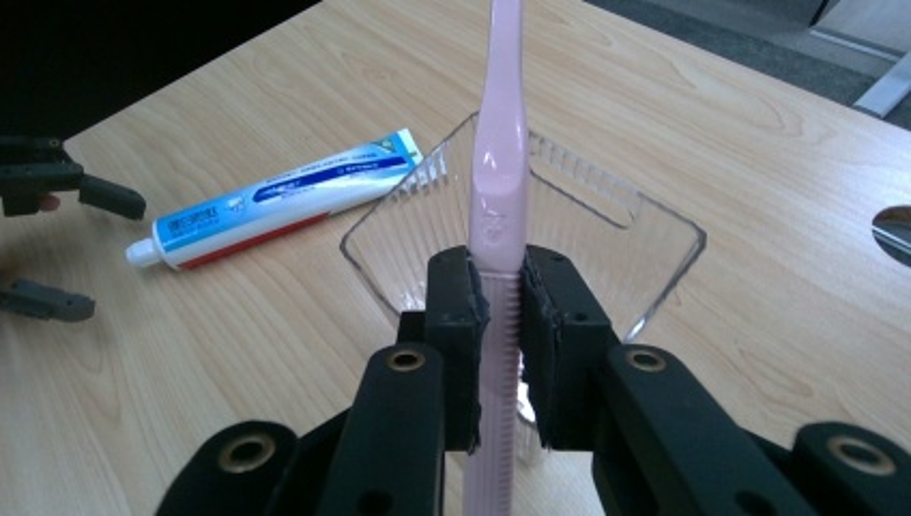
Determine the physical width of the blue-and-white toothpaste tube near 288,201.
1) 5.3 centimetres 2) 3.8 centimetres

2

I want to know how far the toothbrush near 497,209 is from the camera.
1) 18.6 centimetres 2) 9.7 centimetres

2

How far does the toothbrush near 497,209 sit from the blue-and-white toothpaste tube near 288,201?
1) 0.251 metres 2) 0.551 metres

1

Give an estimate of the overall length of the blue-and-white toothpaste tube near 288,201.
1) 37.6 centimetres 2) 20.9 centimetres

2

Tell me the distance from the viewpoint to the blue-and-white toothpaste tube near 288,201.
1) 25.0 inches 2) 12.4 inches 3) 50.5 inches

2

